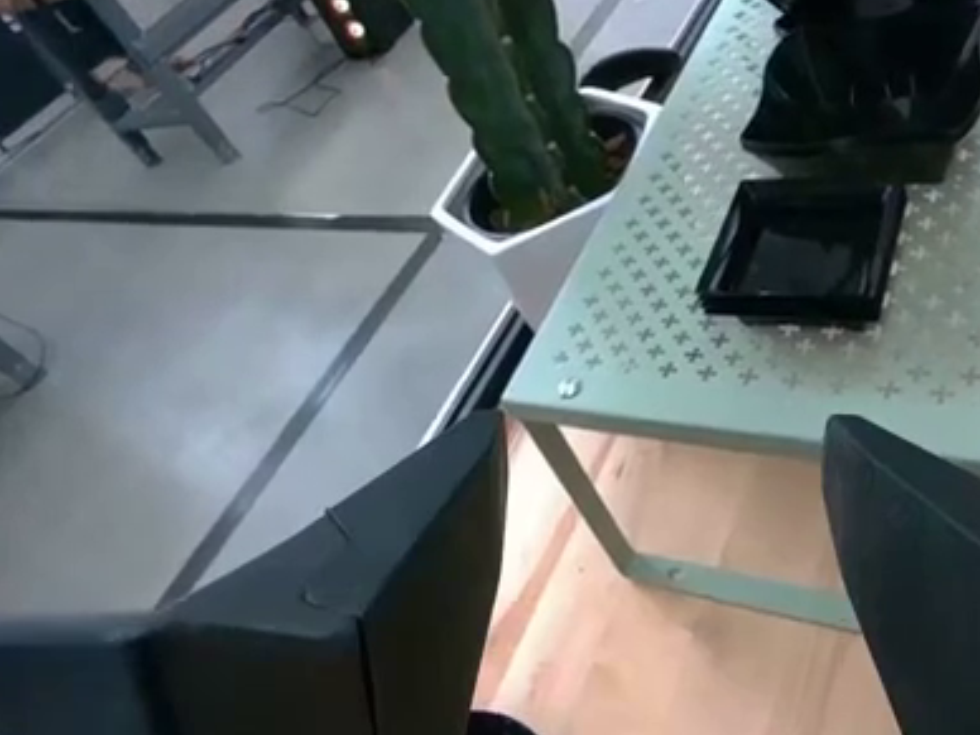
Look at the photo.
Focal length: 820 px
**Approach-axis distance from fingertips to the square black plate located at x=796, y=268, please. In mm, please. Roughly is fine. Number only.**
185

**Where is the square black plate left-right relative to the gripper fingers, and how far (mm)? Roughly is fine.**
right 58

